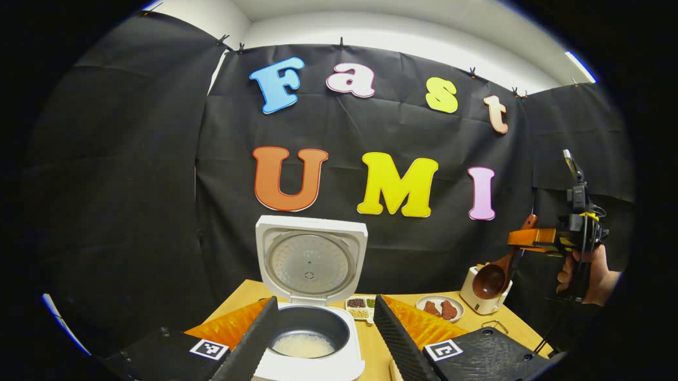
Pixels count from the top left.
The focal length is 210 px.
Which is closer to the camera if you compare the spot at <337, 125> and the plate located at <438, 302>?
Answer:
the plate located at <438, 302>
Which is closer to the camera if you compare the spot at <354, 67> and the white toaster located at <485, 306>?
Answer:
the white toaster located at <485, 306>
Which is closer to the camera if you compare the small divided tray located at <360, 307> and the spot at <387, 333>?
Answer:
the spot at <387, 333>
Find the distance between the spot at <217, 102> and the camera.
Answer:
about 728 millimeters
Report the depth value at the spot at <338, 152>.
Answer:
about 828 millimeters
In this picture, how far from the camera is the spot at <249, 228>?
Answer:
about 781 millimeters
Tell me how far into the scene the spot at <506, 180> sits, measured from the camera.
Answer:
about 795 millimeters
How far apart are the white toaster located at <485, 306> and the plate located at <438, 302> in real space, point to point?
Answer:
about 192 millimeters
